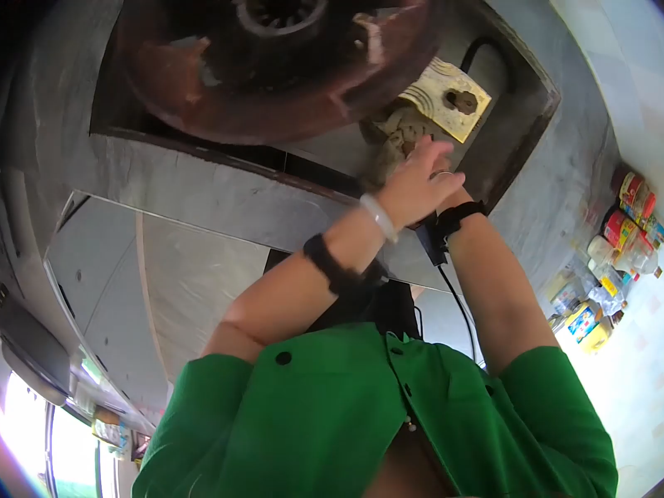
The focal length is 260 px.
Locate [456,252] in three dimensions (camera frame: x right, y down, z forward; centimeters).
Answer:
(16.3, 0.5, 30.6)

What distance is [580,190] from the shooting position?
38.3 centimetres

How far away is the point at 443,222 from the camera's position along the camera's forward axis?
1.074 feet

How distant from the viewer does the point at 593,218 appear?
464mm

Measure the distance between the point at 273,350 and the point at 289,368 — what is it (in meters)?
0.028

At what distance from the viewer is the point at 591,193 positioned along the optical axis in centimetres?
39.7

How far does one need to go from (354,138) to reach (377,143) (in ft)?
0.234

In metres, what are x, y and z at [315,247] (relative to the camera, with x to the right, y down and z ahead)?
(-0.018, -0.002, 0.276)

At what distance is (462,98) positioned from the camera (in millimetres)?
275

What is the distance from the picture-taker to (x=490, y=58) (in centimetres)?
35.8

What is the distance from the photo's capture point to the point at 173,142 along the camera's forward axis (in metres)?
0.260

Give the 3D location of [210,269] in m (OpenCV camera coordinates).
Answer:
(-0.721, 0.118, 1.389)

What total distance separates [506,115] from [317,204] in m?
0.427

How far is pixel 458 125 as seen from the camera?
0.321 m

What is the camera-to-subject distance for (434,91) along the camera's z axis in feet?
0.954

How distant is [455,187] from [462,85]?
0.183 m
